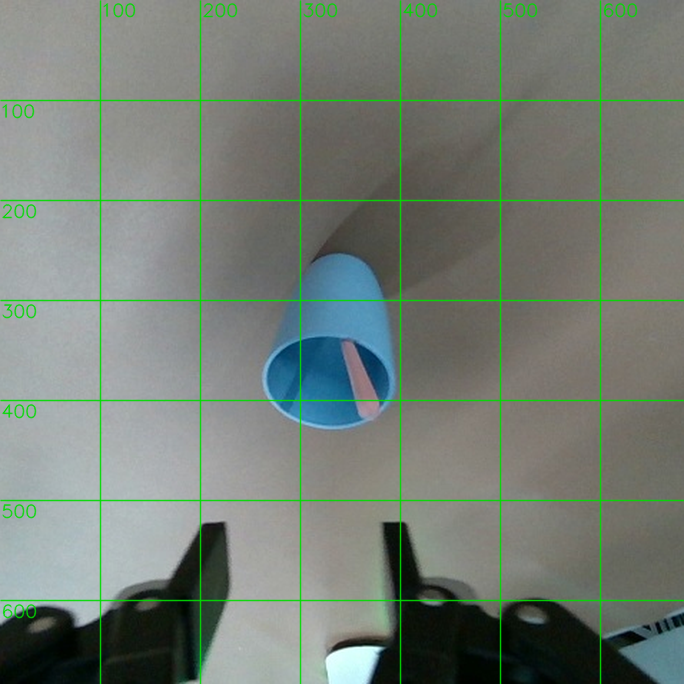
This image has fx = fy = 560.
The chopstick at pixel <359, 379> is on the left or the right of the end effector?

right

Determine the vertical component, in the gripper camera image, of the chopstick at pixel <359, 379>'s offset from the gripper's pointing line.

20 millimeters up

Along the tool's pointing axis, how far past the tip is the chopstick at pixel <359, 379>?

169 millimeters

